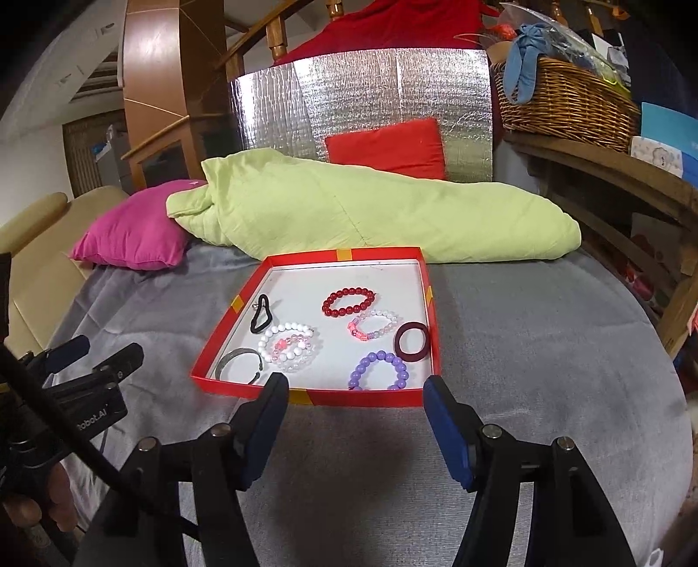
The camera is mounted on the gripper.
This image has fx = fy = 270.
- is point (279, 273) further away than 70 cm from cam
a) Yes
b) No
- b
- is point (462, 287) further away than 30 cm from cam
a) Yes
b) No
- a
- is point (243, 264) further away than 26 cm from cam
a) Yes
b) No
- a
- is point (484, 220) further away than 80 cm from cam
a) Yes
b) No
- b
